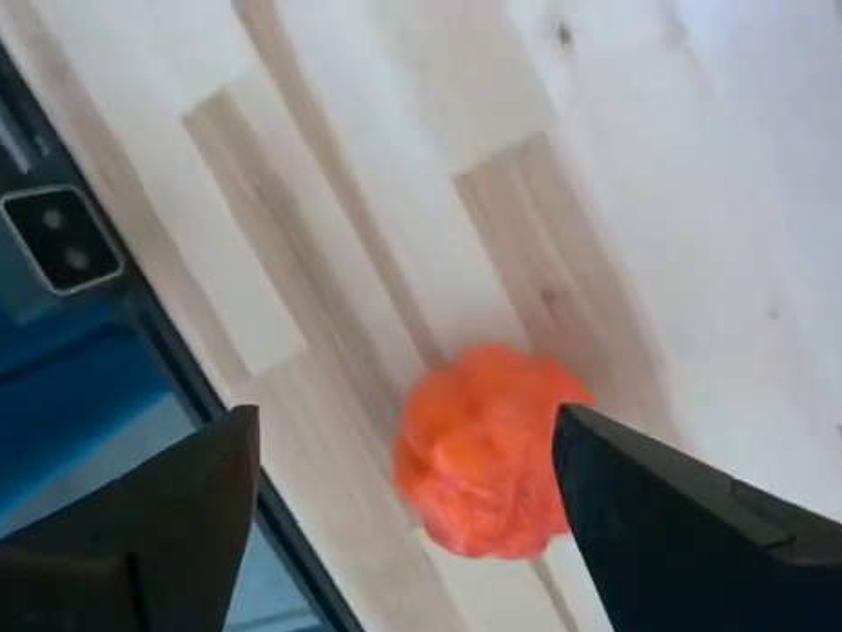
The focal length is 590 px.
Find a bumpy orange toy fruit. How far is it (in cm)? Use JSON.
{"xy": [489, 451], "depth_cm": 19.7}
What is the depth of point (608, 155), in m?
0.21
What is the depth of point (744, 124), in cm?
19.7
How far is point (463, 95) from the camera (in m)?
0.21
